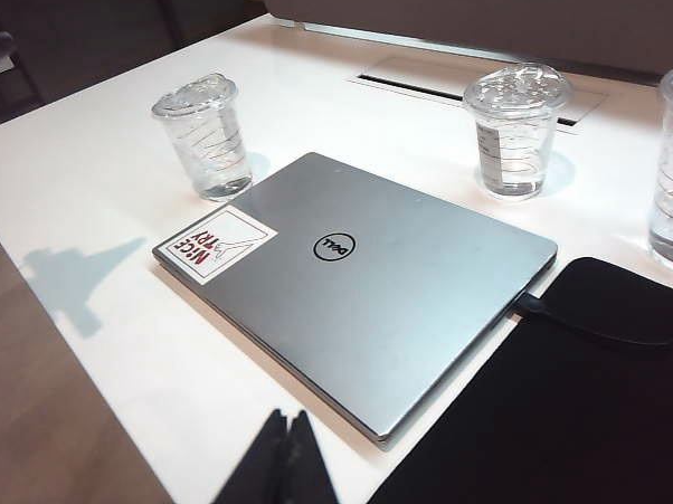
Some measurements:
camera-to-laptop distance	43.6cm.
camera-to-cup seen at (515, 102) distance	45.6cm.
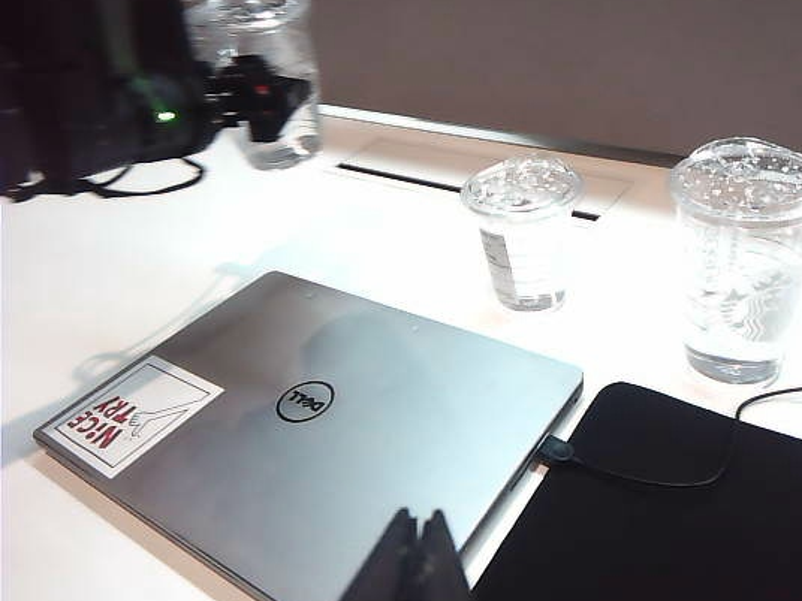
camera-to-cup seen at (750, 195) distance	39.7cm.
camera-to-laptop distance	46.7cm.
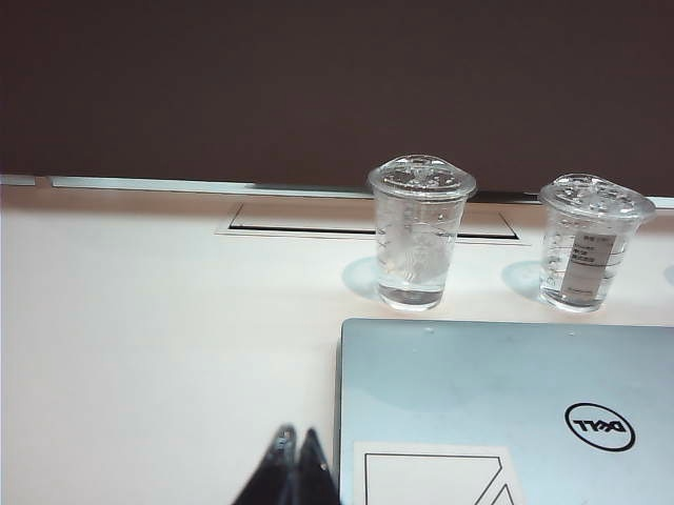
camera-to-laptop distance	31.1cm.
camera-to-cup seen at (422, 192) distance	39.7cm.
